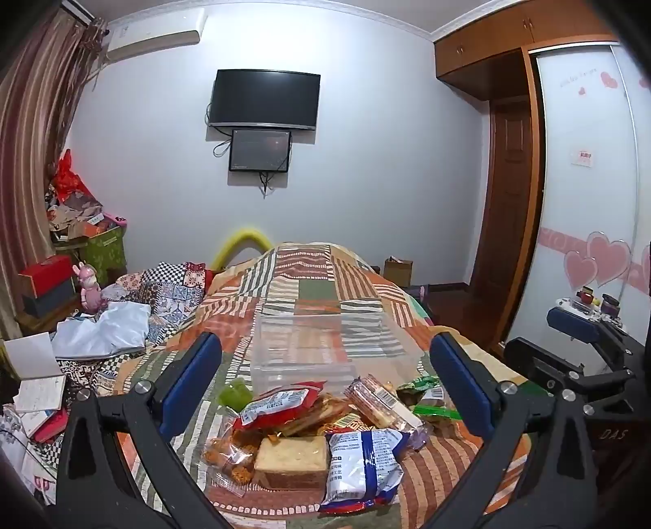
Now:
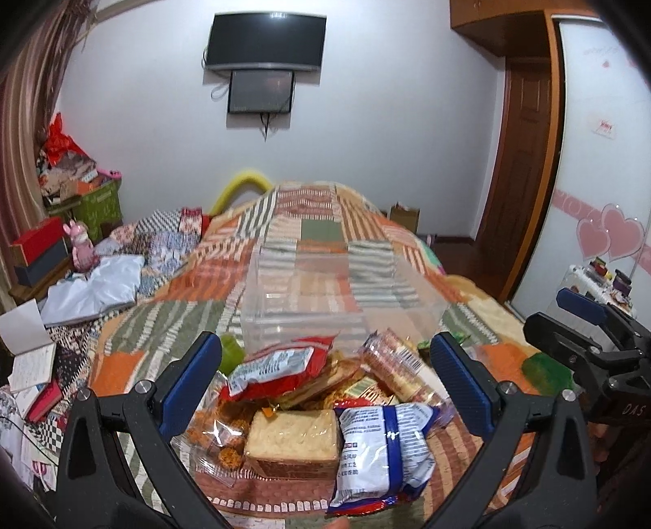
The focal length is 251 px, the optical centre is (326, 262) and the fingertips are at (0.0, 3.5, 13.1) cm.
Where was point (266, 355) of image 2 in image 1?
[270, 395]
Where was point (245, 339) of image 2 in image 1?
[253, 384]
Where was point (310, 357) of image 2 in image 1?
[306, 395]
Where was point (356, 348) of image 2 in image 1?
[342, 390]
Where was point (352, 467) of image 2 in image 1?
[337, 474]
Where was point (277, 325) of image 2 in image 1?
[279, 374]
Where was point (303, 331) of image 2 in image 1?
[301, 378]
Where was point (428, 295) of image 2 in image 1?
[411, 345]
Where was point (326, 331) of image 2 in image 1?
[320, 378]
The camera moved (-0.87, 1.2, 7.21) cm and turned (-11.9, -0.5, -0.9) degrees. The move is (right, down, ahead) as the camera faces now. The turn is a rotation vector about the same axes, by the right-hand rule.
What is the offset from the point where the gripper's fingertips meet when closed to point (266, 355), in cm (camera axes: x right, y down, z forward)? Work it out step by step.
Same point in image 1: (270, 395)
Lens distortion: too large to triangulate
Depth by eye ≈ 21.5 cm
Right of the camera ≈ -5.6 cm
Down from the camera ≈ 8.6 cm
From the fingertips = (right, down, depth) - fingertips = (-5.6, 8.6, 21.5) - (0.0, 3.5, 13.1) = (-5.6, 5.1, 8.4) cm
Between the fingers? no
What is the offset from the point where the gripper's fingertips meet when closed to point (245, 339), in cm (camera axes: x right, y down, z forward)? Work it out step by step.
Same point in image 1: (253, 384)
Lens distortion: too large to triangulate
Depth by eye ≈ 26.1 cm
Right of the camera ≈ -9.1 cm
Down from the camera ≈ 8.5 cm
From the fingertips = (right, down, depth) - fingertips = (-9.1, 8.5, 26.1) - (0.0, 3.5, 13.1) = (-9.1, 5.0, 13.0) cm
Between the fingers? no
